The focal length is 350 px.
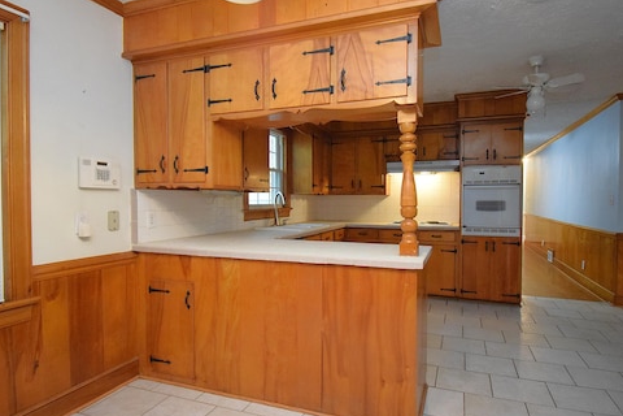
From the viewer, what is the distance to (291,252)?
213cm

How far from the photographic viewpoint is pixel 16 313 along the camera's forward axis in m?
1.89

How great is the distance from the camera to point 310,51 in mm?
2101

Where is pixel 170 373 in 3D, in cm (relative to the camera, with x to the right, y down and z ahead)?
(-98, 115, 247)

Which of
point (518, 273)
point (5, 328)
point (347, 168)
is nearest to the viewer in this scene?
point (5, 328)

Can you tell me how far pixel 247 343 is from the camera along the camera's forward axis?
7.32 ft

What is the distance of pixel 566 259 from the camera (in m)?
6.08

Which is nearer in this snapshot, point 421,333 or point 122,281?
point 421,333

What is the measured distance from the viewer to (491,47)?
9.99 ft

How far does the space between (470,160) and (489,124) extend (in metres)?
0.49

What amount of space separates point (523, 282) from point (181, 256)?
5220 mm

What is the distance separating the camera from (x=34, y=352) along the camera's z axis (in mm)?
1975

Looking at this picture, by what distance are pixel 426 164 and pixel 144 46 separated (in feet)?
11.3

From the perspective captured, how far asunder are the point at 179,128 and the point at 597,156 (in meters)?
5.55

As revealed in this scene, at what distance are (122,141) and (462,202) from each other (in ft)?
12.3

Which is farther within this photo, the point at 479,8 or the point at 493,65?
the point at 493,65

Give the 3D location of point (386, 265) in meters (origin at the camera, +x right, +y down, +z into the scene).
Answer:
(0.40, 0.31, 1.86)

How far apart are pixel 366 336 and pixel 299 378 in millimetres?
515

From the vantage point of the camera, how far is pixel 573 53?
313 cm

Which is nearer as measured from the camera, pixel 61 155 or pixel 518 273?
pixel 61 155

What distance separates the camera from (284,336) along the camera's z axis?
213cm

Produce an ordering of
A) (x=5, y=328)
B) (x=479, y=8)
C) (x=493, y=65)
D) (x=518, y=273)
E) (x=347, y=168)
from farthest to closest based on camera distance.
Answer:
1. (x=347, y=168)
2. (x=518, y=273)
3. (x=493, y=65)
4. (x=479, y=8)
5. (x=5, y=328)

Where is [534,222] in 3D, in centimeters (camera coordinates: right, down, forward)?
(578, 39, 905)
